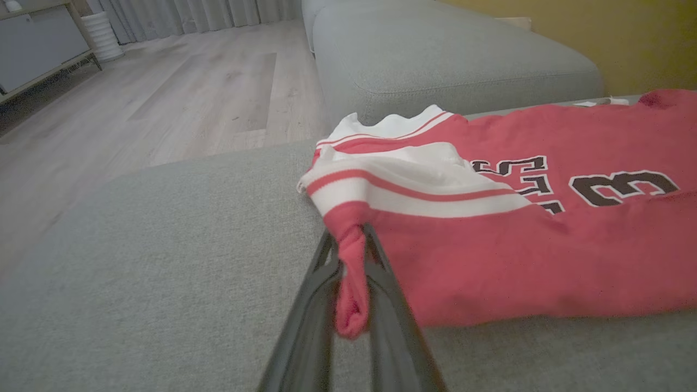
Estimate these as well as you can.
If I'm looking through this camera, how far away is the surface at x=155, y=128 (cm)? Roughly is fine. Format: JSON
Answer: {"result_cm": 121}
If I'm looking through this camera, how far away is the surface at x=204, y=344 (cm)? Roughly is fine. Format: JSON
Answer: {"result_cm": 14}
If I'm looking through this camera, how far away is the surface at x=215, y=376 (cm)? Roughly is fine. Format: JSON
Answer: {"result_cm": 13}
